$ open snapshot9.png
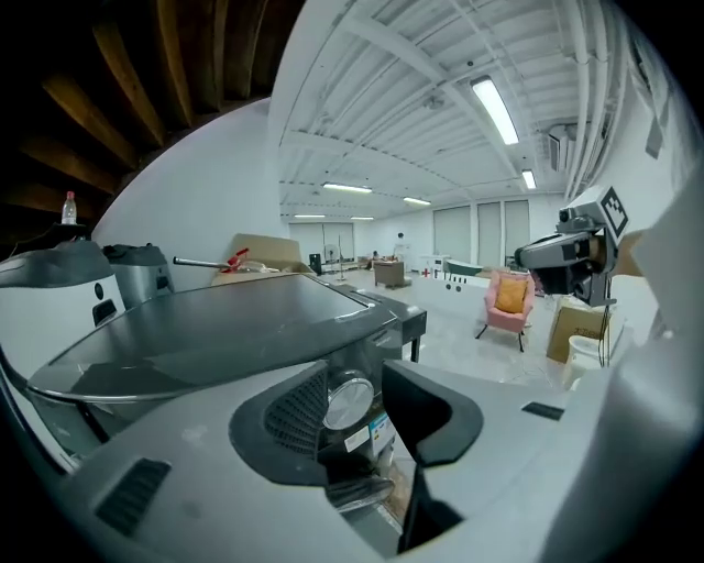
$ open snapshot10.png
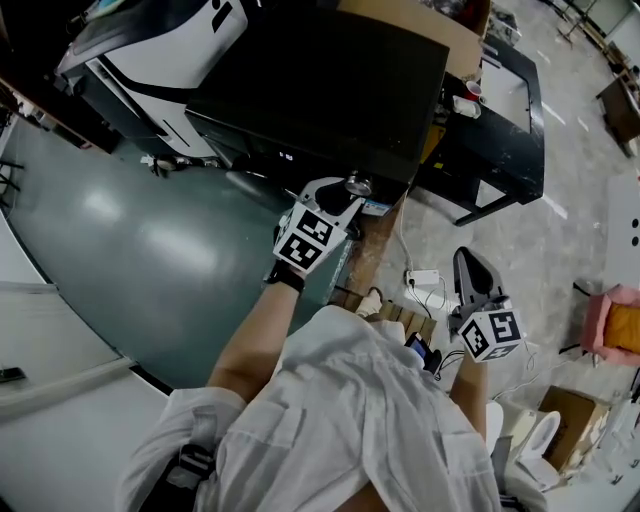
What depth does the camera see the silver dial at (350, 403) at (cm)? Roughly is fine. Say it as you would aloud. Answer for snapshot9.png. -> Fifteen centimetres.
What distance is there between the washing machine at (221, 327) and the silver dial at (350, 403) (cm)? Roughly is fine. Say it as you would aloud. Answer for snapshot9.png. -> Nineteen centimetres.
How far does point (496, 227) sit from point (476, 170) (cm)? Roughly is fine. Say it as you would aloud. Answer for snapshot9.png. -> Two hundred twenty centimetres.
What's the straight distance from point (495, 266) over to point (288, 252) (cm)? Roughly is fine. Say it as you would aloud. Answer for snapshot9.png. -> Five hundred sixty-four centimetres.
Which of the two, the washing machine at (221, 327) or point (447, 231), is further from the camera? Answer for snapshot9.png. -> Point (447, 231).
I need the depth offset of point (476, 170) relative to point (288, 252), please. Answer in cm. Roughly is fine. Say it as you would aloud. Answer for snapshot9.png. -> One hundred twenty-three centimetres.
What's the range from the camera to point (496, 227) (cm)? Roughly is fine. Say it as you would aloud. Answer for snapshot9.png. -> Three hundred ninety-two centimetres.
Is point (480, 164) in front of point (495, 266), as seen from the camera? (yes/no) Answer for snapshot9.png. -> Yes.
